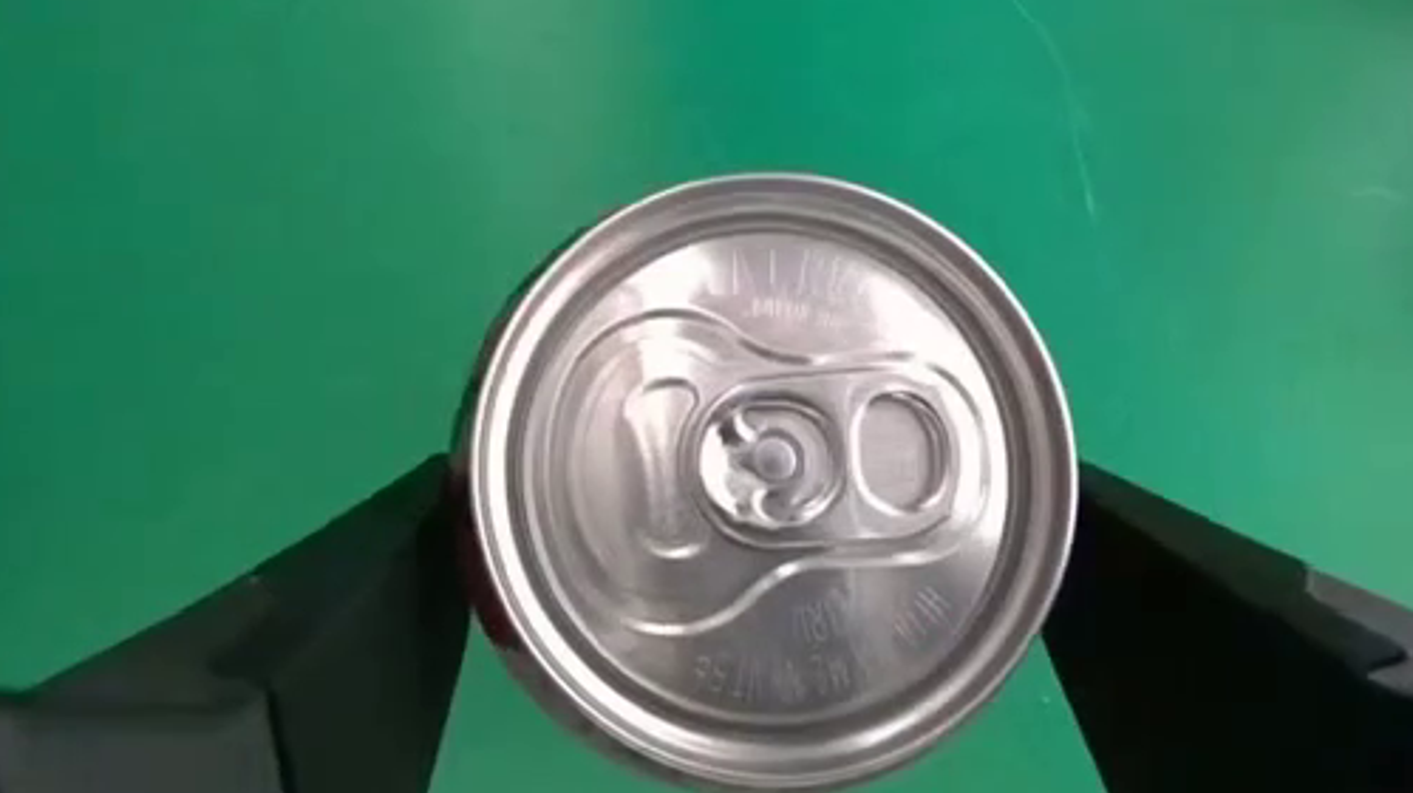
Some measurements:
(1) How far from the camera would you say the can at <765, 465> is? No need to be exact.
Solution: approximately 9 centimeters
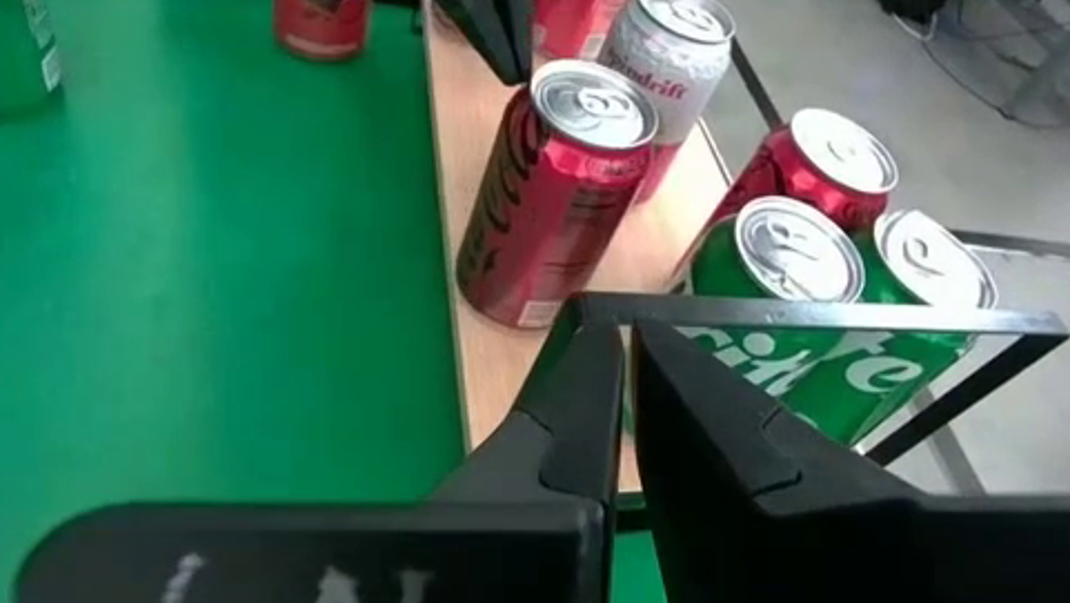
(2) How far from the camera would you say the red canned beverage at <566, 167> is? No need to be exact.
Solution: approximately 28 centimeters
